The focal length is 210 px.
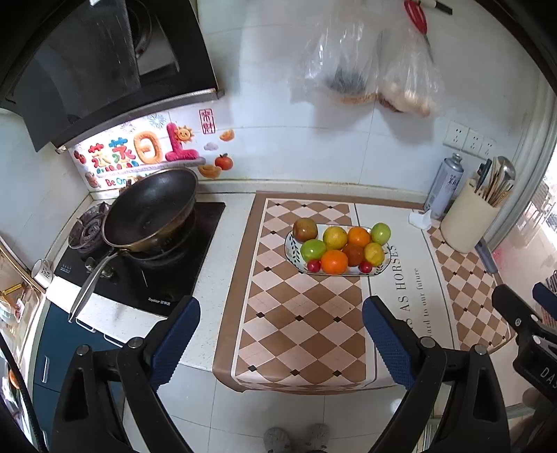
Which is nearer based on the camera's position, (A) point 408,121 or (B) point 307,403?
(A) point 408,121

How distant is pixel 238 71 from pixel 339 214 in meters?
0.51

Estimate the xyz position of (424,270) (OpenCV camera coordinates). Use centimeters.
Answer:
(40.1, 9.3, 48.9)

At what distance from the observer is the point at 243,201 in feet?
2.26

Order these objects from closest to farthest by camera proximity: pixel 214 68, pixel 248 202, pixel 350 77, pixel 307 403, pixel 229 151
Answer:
pixel 350 77, pixel 214 68, pixel 229 151, pixel 248 202, pixel 307 403

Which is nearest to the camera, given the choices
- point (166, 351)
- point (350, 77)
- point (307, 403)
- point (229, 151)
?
point (166, 351)

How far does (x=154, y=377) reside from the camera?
0.197 feet

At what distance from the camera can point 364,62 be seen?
301 mm

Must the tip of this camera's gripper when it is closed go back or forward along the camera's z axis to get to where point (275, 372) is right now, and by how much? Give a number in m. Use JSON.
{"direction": "forward", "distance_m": 0.225}

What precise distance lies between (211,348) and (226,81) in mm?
645

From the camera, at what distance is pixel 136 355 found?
0.06 metres

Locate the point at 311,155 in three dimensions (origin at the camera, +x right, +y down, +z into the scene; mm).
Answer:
(95, -244, 607)

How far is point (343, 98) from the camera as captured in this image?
420 mm

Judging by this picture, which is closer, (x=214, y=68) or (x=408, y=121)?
(x=214, y=68)

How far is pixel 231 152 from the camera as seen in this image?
61.8 centimetres

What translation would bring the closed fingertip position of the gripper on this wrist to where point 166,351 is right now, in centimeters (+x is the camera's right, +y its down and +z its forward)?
(-4.9, 1.5, -5.7)

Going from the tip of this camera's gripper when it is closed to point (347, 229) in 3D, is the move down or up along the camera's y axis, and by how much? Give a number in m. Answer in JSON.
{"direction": "up", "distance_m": 0.053}

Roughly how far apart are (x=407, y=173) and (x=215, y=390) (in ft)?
4.37

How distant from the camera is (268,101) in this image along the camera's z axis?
0.49 m

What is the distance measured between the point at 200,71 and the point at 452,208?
795 mm

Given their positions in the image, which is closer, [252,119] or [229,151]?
[252,119]

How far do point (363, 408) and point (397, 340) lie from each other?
1205 millimetres

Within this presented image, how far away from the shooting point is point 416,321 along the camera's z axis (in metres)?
0.40

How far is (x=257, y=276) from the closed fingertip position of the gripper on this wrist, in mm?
382

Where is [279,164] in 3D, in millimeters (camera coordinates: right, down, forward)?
(-3, -225, 642)

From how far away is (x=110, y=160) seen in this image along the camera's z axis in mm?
627

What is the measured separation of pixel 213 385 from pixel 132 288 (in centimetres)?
80.9
